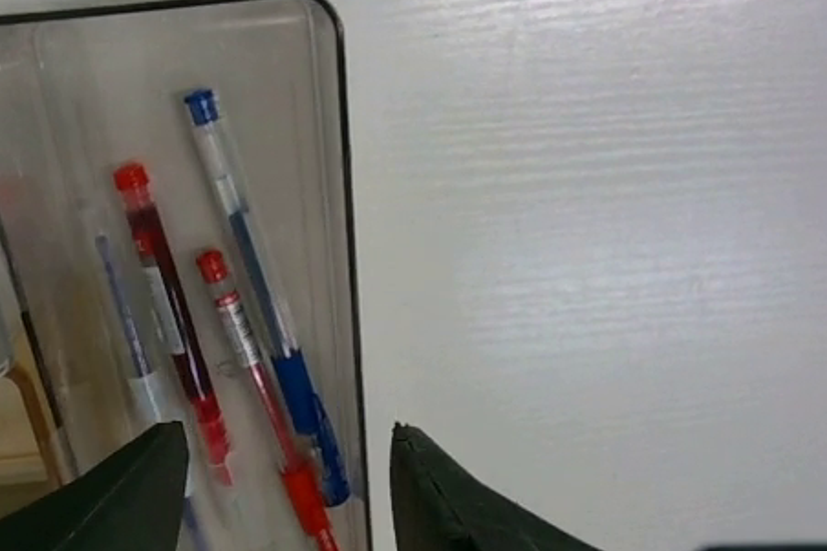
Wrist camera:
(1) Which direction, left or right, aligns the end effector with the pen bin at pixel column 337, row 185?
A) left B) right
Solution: B
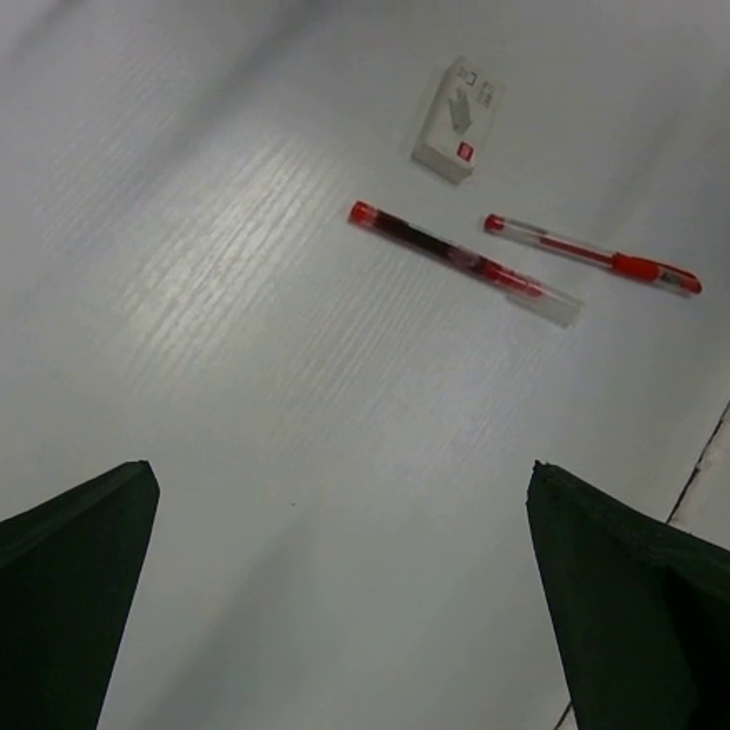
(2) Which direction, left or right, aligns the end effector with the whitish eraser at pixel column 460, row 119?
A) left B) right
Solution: B
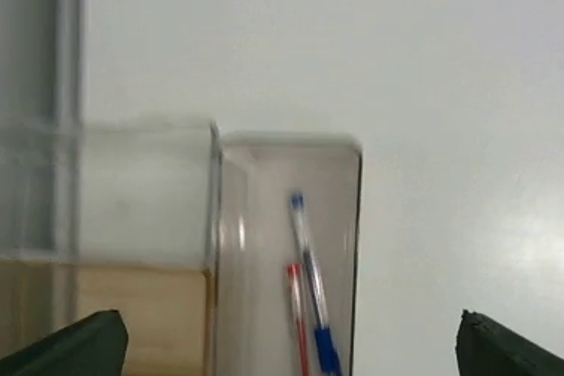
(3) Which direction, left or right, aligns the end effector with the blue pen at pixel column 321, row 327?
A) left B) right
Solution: B
